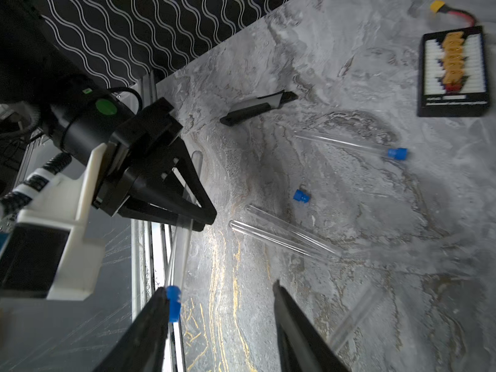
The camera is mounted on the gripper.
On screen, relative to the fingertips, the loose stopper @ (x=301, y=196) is higher.
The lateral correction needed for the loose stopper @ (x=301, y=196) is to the right.
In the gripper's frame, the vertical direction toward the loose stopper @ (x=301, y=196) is down.
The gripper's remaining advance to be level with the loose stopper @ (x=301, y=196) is 20.9 cm.
